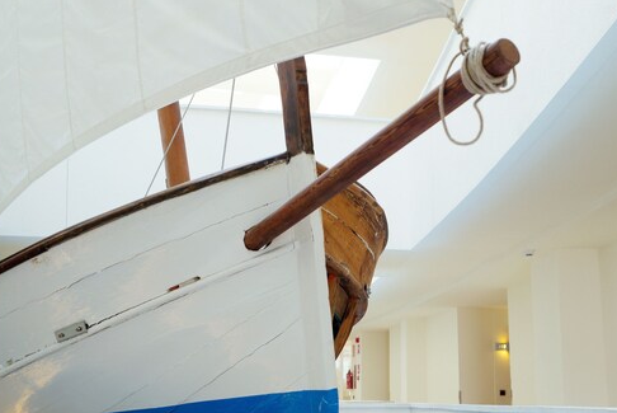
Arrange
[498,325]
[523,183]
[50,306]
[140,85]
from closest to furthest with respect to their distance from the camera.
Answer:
1. [140,85]
2. [50,306]
3. [523,183]
4. [498,325]

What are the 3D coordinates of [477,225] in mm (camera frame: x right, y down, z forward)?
(1633, 184, 6403)

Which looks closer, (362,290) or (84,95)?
(84,95)

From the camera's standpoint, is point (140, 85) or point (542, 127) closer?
point (140, 85)

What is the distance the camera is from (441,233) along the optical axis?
22.4ft

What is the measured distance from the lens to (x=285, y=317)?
2.19m

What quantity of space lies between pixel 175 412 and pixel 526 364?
25.1 ft

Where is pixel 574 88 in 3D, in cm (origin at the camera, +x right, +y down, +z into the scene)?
(144, -64, 356)

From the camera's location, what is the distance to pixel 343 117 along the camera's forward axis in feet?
24.8

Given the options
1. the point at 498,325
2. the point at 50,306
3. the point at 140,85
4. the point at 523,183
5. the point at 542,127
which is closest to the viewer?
the point at 140,85

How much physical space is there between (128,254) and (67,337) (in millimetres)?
364

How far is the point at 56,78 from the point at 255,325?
105 centimetres

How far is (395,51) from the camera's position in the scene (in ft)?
32.4

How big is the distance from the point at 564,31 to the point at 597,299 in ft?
14.1

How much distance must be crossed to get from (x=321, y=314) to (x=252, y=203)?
0.42 meters

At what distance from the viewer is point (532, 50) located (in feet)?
13.2

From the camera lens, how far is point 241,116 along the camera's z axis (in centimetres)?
748

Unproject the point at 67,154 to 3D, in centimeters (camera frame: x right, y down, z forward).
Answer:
(-78, -17, 236)

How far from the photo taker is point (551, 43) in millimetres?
3710

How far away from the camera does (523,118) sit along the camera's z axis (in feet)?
13.8

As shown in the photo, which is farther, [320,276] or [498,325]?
[498,325]

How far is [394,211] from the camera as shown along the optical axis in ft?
24.7

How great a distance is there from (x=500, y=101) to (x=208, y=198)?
3.12m
